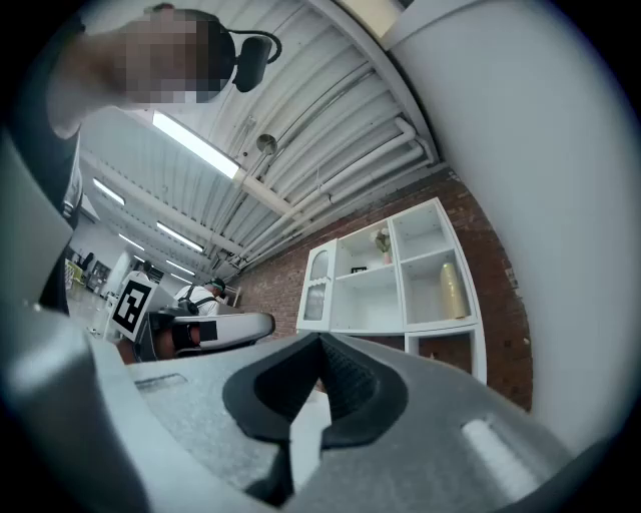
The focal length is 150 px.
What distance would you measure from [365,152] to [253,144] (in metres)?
1.346

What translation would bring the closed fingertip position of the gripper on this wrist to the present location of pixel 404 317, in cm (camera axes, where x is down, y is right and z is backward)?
(22.4, 37.0, -48.4)

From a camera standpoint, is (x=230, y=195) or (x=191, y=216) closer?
(x=230, y=195)

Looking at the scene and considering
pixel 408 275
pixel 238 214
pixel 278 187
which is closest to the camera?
pixel 408 275

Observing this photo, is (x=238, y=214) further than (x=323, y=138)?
Yes

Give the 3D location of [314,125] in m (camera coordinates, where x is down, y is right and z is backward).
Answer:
(-1.400, -0.073, -1.358)

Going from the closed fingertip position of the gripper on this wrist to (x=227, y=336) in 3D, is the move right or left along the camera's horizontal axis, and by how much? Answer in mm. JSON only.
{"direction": "left", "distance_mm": 92}

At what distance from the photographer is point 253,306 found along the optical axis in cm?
248.0

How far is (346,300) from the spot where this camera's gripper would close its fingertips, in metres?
0.957

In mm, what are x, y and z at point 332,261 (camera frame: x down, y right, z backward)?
(50, 75, -1089)

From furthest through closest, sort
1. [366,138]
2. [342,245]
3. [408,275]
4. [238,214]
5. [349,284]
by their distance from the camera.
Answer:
[238,214] > [366,138] > [342,245] > [349,284] > [408,275]

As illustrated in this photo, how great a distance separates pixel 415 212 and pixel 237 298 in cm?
377.6

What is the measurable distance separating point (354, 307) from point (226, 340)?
3.326ft

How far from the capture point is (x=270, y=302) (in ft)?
7.040

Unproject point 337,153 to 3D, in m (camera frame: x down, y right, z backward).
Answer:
(-1.183, 0.181, -1.589)

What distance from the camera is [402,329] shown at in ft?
1.874

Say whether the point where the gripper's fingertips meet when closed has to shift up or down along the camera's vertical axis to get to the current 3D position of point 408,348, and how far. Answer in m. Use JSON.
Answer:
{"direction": "down", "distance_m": 0.330}

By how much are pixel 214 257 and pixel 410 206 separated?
4811mm

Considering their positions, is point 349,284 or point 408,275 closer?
point 408,275

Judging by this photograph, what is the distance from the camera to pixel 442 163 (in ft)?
3.837

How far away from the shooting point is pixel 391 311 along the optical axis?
2.858 feet

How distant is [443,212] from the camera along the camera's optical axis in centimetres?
66.9

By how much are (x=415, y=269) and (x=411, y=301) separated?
17.4 cm

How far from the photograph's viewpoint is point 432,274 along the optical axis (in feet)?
2.513

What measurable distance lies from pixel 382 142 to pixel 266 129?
1320 millimetres

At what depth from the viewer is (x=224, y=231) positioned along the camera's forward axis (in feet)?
10.679

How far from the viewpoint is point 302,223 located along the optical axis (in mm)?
2188
